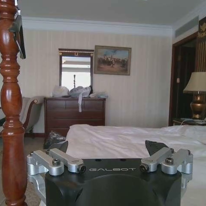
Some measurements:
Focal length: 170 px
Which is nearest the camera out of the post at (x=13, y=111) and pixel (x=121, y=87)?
the post at (x=13, y=111)
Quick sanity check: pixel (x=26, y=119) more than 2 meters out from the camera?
yes
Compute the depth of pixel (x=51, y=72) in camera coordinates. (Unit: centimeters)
approx. 359.2 centimeters
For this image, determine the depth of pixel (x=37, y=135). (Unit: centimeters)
approx. 358.2 centimeters
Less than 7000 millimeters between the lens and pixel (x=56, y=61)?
yes
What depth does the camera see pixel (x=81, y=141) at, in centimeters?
approx. 124.8 centimeters
